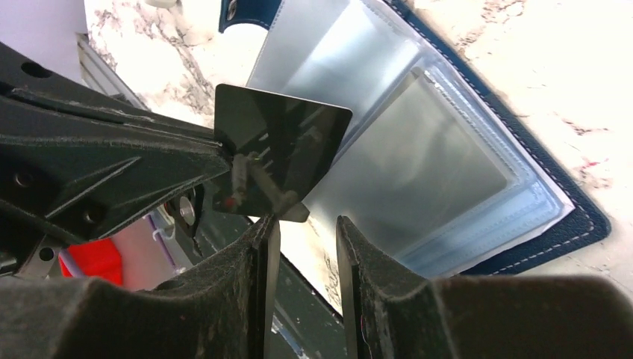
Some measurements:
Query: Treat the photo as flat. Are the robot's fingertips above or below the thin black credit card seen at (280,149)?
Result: below
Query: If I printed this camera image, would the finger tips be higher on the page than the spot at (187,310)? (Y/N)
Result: Y
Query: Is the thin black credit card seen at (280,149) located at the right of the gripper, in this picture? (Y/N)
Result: N
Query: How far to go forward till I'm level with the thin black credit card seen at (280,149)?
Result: 2 centimetres
